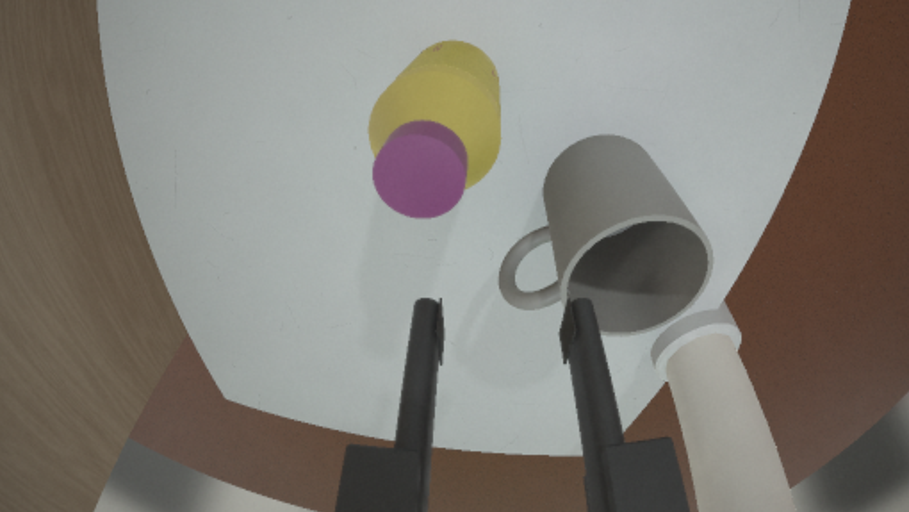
Find: distance between gripper tips and the mug at <624, 263>.
Options: 40.2 in | 20.2 in | 10.2 in | 5.1 in
-> 5.1 in
Say whether the spot at <357, 59> is left of the gripper.
Options: No | Yes
-> Yes
Robot, how far are your fingertips from the bottle at <434, 129>?
Options: 1.7 in | 2.8 in
-> 2.8 in
How far is the spot at <357, 59> from where the picture was taken?
Options: 8.4 in | 67.4 in | 16.8 in | 33.7 in
-> 8.4 in
Still short of the spot at <712, 24> after the jaws advance 4 in straight ahead?
Options: No | Yes
-> Yes
Lateral shift needed to align the end effector with the spot at <712, 24>?
Options: 5.0 in right | 5.0 in left
-> 5.0 in right
